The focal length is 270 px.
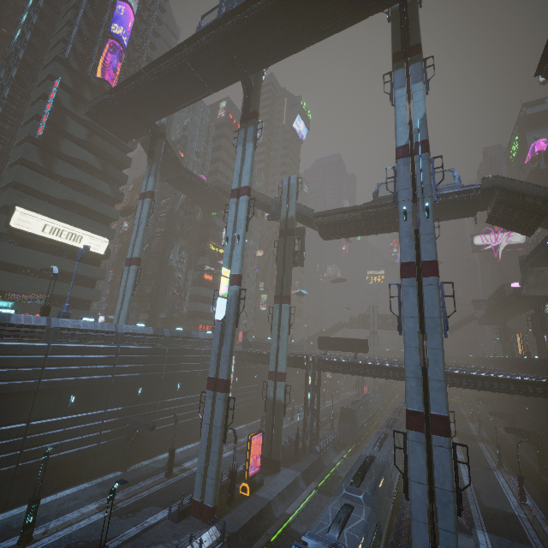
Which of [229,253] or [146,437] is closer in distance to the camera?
[229,253]

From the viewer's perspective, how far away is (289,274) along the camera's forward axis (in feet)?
114

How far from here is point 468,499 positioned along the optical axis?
26.8 meters

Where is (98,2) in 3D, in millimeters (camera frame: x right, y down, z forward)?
(-25403, -39439, 39750)

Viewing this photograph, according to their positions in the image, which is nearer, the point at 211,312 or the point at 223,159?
the point at 211,312

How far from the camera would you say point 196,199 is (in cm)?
5091

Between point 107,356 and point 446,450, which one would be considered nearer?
point 446,450

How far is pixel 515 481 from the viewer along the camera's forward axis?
31656 millimetres

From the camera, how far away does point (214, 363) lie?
23594mm

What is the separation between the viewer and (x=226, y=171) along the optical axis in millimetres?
60438

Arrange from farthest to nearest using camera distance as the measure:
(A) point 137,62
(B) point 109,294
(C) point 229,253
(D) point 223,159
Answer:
(D) point 223,159, (B) point 109,294, (A) point 137,62, (C) point 229,253

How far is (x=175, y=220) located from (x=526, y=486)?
60.9m

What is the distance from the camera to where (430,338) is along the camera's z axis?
16438 millimetres

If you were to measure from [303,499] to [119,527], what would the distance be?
49.7 feet

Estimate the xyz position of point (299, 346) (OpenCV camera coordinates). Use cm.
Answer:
(618, 1771, 6706)

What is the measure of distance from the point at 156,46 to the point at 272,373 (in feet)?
190

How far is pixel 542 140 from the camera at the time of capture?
64.0 m

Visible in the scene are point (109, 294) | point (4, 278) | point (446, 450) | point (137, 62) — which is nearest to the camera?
point (446, 450)

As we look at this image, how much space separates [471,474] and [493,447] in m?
16.1

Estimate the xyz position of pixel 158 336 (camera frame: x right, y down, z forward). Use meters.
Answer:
(-13.75, 7.52, 32.72)

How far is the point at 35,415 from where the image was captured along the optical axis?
21875 millimetres

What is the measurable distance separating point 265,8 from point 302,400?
2706 inches

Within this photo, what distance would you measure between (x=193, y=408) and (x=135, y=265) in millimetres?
20067
